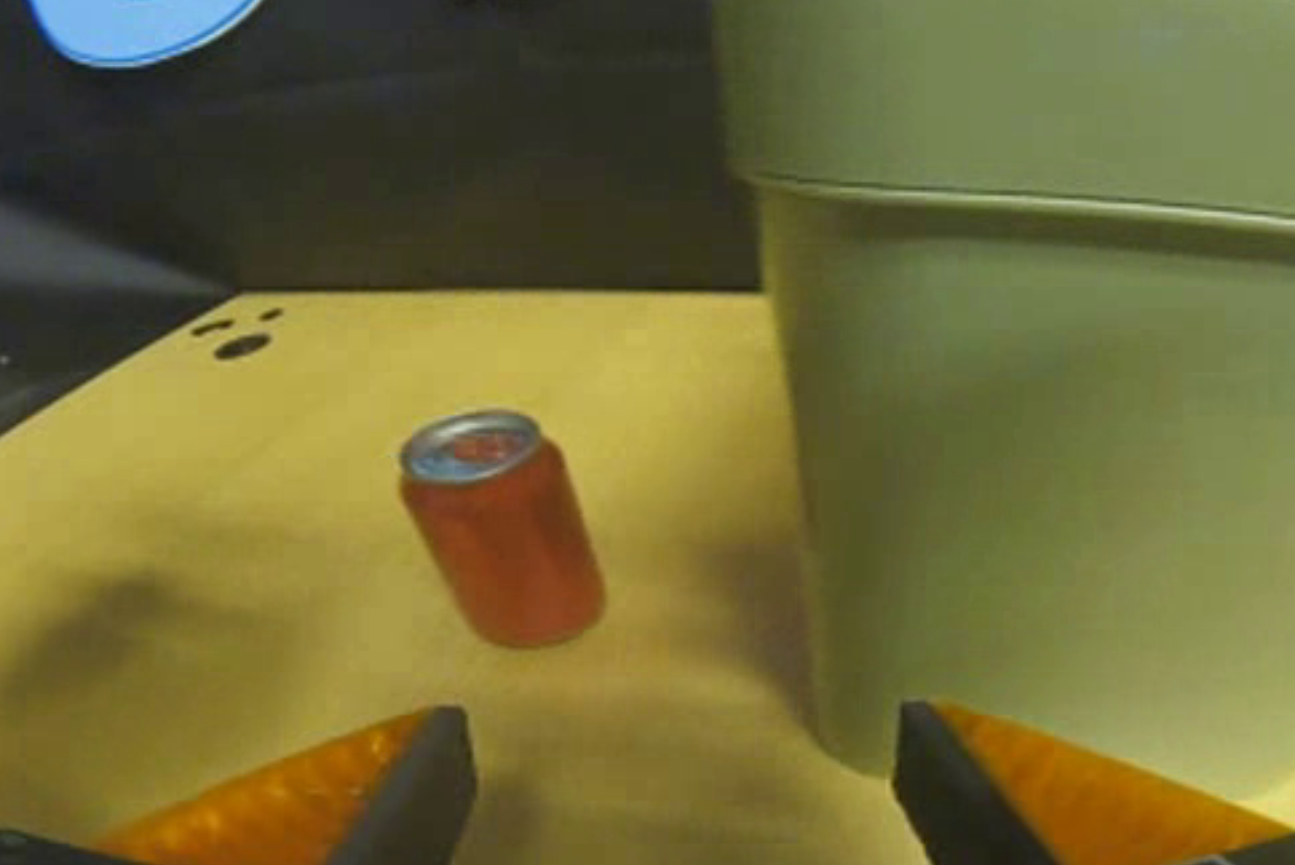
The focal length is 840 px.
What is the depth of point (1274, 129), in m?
0.097
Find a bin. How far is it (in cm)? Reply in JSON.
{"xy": [1205, 368], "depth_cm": 13.2}
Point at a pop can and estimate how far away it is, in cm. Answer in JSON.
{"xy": [504, 528], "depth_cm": 33.5}
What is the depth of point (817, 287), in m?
0.156
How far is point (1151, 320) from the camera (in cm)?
13.0
